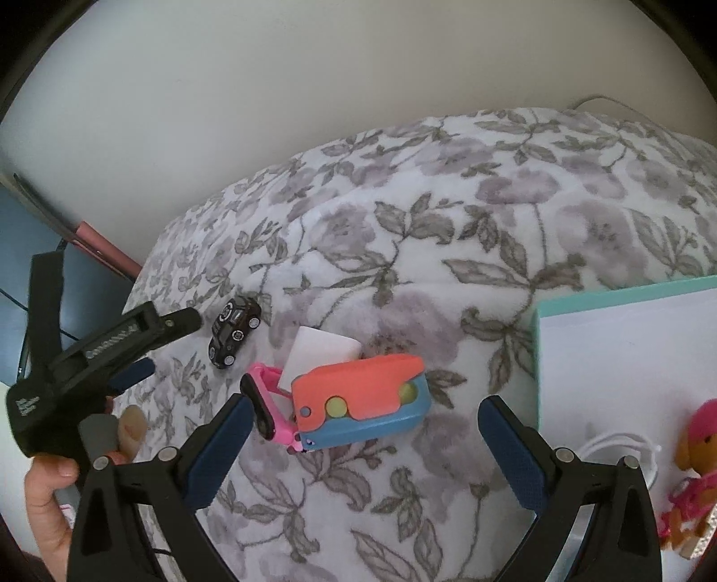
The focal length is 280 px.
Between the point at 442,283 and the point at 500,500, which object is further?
the point at 442,283

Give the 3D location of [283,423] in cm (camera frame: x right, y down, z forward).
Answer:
(-4.3, 5.8, 13.6)

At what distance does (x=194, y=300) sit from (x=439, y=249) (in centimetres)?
31.8

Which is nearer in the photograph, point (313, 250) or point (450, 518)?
point (450, 518)

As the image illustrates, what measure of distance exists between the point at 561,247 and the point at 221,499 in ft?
1.071

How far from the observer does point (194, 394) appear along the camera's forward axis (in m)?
0.244

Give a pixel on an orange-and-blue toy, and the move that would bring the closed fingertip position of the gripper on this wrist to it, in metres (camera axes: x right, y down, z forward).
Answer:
[363,403], offset (-0.001, 0.006, 0.001)

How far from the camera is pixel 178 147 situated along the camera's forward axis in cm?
41.1

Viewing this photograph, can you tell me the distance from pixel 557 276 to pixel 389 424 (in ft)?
0.438

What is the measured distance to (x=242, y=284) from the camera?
10.02 inches

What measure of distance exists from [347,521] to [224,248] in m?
0.356

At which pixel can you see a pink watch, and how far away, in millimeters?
(269, 403), 140 millimeters

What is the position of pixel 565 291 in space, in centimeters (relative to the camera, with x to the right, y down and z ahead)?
(12.0, -1.4, 13.2)

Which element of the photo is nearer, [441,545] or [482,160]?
[441,545]

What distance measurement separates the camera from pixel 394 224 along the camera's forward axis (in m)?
0.212

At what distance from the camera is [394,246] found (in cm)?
20.4

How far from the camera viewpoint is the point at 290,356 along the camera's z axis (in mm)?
161

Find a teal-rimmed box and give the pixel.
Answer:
[629, 343]

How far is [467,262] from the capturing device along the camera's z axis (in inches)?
6.78

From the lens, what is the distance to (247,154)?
0.415m

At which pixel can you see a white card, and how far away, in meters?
[322, 353], 0.158 meters
